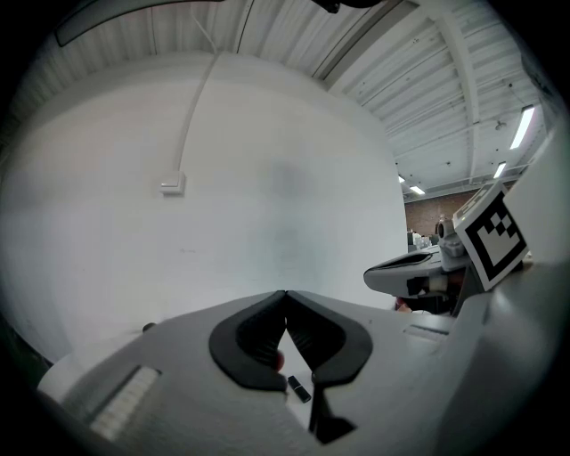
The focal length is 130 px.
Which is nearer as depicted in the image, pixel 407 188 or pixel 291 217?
pixel 291 217

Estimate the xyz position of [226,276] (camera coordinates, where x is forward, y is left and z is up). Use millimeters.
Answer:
(493, 238, -196)

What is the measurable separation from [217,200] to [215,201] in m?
0.01

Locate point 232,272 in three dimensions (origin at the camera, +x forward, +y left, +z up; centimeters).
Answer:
(50.3, 21.8, -18.3)

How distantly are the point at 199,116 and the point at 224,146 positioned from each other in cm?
23.5

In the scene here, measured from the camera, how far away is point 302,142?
0.70m

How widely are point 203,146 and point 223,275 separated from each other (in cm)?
56.5

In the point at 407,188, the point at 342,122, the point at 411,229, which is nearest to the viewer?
the point at 342,122

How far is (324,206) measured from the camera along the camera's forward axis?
0.72 m

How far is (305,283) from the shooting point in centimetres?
62.8

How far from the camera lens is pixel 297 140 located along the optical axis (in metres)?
0.69

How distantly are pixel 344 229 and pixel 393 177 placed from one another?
3.433 ft

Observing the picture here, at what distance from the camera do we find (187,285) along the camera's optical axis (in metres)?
0.43

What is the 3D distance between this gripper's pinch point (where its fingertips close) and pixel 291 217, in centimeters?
53.0

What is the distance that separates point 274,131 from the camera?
633 mm

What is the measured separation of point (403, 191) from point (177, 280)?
19.224ft

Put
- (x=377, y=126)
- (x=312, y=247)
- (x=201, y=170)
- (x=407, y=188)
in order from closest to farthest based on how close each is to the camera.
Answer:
(x=201, y=170) → (x=312, y=247) → (x=377, y=126) → (x=407, y=188)

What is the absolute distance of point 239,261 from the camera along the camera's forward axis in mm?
519

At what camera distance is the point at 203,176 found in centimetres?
48.3

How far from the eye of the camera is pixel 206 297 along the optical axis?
1.477 feet

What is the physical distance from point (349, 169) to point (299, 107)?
0.56 meters

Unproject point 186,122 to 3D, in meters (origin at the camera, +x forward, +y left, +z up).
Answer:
(0.450, 0.473, 0.502)

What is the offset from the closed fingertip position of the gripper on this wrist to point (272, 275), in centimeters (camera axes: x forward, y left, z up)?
(45.9, 6.6, -15.8)

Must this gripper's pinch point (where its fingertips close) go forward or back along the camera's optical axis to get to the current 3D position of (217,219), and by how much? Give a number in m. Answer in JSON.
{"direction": "forward", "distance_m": 0.389}

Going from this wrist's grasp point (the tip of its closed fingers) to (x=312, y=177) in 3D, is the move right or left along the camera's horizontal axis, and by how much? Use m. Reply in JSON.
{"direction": "right", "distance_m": 0.134}

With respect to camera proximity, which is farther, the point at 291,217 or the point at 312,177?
the point at 312,177

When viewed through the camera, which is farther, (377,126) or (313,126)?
(377,126)
